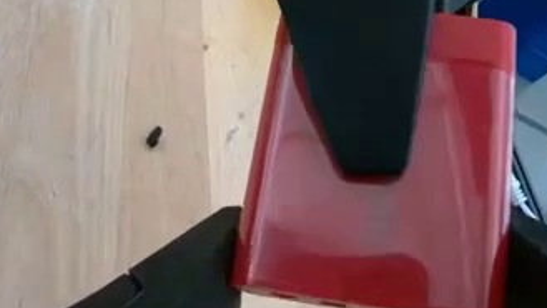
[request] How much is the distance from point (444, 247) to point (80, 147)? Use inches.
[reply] 7.8 inches.
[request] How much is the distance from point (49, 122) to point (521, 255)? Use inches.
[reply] 8.5 inches.
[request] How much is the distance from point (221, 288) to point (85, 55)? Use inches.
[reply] 8.7 inches.
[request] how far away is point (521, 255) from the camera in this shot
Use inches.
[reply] 3.3 inches.
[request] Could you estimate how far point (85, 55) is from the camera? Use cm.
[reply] 27.6 centimeters.
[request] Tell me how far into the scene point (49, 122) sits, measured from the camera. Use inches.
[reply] 9.6 inches.
